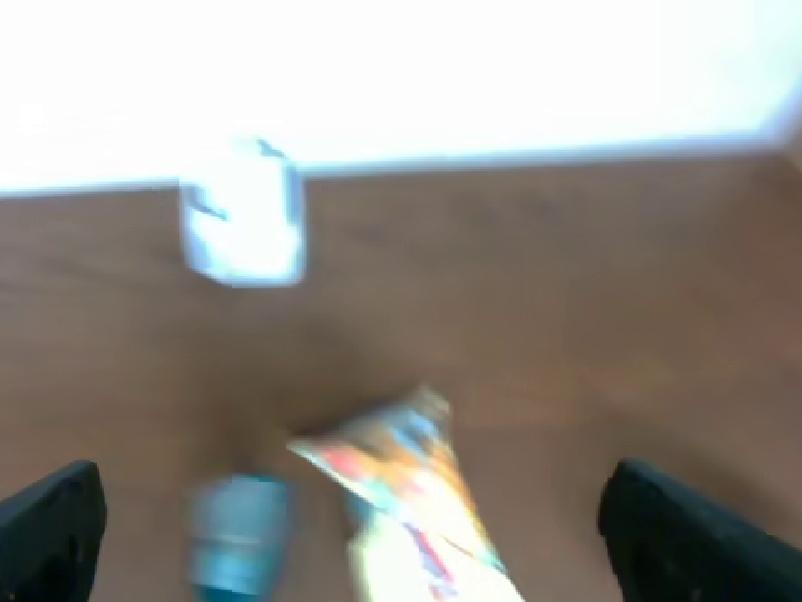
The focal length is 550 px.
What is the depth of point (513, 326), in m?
0.554
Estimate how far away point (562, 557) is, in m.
0.428
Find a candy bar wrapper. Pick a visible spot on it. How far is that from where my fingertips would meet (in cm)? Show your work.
Where the fingertips would meet: pixel (338, 493), depth ~ 9.5 cm
Candy bar wrapper: pixel (423, 552), depth ~ 38.1 cm
Forward = object depth - fingertip depth = 38.1 - 9.5 = 28.6 cm
Right of the fingertips ~ 5.7 cm
Down from the fingertips ~ 14.3 cm
Distance = sqrt(forward**2 + right**2 + down**2) = sqrt(28.6**2 + 5.7**2 + 14.3**2) = 32.5 cm
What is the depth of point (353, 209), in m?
0.618
